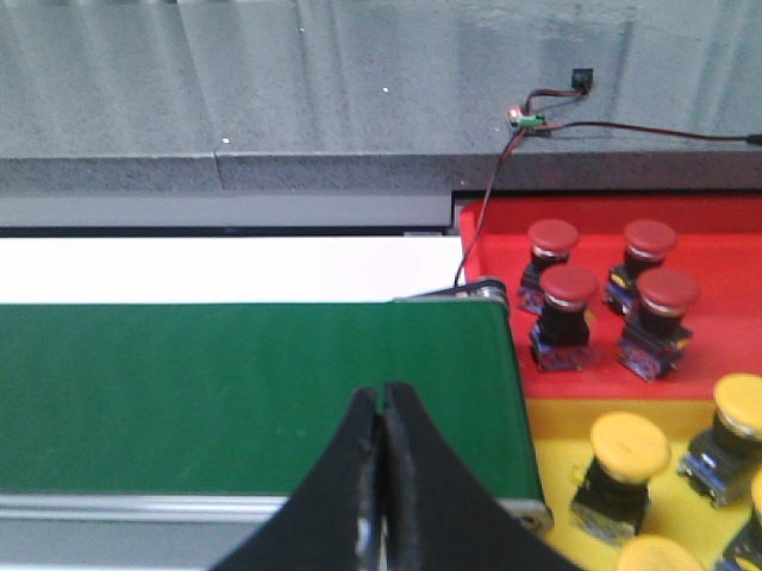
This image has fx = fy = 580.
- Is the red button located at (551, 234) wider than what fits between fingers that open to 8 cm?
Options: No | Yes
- No
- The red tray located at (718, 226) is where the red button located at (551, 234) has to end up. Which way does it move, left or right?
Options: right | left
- right
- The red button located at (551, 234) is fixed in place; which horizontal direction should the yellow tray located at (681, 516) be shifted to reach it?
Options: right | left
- left
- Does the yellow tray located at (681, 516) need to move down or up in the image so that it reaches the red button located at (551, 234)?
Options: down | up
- up
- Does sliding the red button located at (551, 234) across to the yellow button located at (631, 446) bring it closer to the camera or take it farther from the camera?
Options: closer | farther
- closer
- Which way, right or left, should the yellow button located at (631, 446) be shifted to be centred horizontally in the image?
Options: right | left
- left
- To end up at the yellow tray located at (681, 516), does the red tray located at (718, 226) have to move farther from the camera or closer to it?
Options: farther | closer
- closer
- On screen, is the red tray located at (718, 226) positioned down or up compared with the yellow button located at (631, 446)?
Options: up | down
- up
